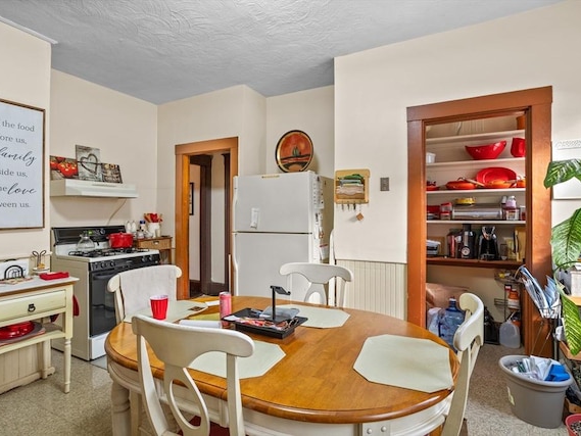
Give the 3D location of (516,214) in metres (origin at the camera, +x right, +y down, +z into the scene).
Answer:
(2.22, -0.03, 3.29)

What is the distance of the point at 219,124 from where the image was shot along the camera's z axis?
367 centimetres

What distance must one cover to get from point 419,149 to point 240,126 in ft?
6.09

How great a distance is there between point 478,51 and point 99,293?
11.9 feet

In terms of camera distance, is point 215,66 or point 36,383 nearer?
point 36,383

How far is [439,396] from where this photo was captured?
0.97 metres

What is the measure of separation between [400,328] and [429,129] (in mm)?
2879

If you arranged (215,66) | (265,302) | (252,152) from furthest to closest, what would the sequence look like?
(252,152) → (215,66) → (265,302)

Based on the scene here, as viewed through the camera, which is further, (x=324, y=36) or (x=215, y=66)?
(x=215, y=66)

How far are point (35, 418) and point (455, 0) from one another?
12.4 feet

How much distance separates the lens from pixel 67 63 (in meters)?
2.97

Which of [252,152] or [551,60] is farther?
[252,152]

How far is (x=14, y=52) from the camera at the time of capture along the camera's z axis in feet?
7.80

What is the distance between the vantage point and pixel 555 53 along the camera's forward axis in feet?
7.47

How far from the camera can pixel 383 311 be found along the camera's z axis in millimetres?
2790

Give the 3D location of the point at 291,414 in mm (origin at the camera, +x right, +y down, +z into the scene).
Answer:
(2, 522, 875)

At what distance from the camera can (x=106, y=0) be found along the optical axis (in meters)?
2.10

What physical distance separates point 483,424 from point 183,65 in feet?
11.8

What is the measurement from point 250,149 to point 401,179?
1.71 metres

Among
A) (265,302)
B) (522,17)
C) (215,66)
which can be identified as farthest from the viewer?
(215,66)

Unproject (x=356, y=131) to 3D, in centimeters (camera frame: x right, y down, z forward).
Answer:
(58, -76, 288)

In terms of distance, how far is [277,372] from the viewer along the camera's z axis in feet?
3.54

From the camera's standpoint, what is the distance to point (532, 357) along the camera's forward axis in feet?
7.02
